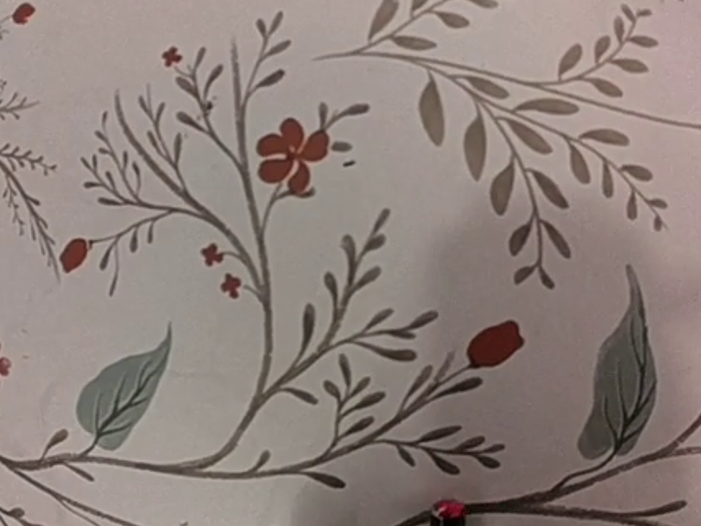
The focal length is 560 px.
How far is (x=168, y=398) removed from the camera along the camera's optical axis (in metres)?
0.103

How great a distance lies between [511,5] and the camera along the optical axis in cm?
8.8

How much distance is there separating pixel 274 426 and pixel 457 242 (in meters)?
0.046

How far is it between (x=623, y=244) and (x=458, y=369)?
0.035m

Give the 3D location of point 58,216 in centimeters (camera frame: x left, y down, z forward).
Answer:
(6.2, -1.0, 10.8)

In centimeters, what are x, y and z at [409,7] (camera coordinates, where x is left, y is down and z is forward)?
(-1.0, -4.5, 9.1)

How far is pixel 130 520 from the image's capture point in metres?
0.107

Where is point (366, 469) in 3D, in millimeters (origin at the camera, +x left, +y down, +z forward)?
(-3, 37, 95)

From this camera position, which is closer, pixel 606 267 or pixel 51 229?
pixel 606 267

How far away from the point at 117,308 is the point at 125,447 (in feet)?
0.096

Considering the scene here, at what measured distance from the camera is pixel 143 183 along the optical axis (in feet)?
0.337

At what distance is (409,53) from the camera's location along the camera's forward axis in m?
0.092

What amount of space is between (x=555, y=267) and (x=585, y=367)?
18 mm

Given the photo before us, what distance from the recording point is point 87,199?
0.106 meters

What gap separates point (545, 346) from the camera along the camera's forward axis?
0.290 feet

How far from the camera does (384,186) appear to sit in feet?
0.306

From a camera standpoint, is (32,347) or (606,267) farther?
(32,347)

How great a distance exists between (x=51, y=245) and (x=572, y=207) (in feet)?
0.336

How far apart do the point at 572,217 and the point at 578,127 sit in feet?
0.050

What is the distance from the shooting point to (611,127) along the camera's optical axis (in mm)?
85
